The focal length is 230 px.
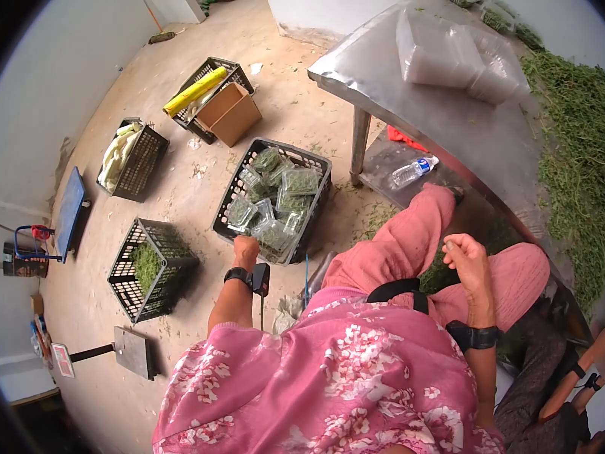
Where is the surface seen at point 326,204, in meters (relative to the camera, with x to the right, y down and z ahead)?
(0.118, -0.110, 1.125)

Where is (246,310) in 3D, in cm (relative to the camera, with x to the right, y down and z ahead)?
(-10.5, 15.4, 40.3)

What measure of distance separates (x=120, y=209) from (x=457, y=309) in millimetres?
2016

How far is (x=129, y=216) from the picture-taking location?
134.4cm

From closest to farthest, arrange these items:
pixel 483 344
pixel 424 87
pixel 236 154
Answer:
pixel 483 344
pixel 424 87
pixel 236 154

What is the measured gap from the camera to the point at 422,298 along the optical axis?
1.176ft

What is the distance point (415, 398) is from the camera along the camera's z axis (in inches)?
6.62

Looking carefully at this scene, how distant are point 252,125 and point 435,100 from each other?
112.3 cm

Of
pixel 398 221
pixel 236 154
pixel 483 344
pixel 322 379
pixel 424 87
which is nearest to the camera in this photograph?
pixel 322 379

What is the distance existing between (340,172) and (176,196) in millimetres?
992

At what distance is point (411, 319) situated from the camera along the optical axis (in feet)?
0.867

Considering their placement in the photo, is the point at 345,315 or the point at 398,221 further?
the point at 398,221

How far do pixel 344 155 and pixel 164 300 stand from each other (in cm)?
130.5

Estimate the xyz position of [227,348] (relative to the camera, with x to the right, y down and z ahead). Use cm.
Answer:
(-8.6, 13.4, 22.5)

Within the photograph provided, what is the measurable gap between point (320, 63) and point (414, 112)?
192mm

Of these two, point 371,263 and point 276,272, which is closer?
point 371,263

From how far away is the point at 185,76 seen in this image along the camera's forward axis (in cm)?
138.5

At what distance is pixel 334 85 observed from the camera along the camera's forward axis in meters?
0.356

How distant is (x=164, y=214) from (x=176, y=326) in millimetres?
700

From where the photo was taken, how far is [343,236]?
106.5 cm

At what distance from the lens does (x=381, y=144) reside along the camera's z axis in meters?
0.930

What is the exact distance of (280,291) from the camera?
1.119 m

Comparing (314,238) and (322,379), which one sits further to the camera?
(314,238)
